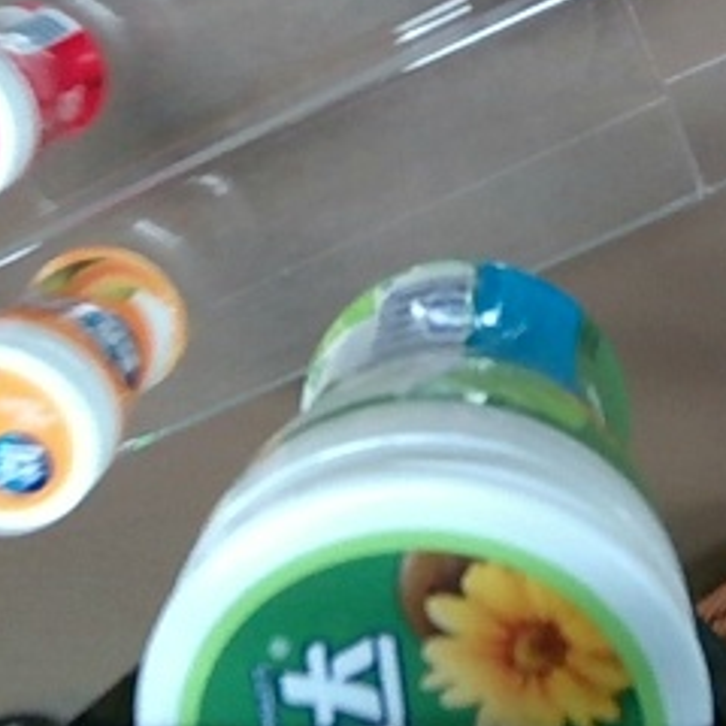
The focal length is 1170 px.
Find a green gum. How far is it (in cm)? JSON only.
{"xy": [428, 682], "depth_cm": 10.8}
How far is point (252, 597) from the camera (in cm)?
10.8
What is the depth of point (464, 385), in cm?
13.0
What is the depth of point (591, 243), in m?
0.523
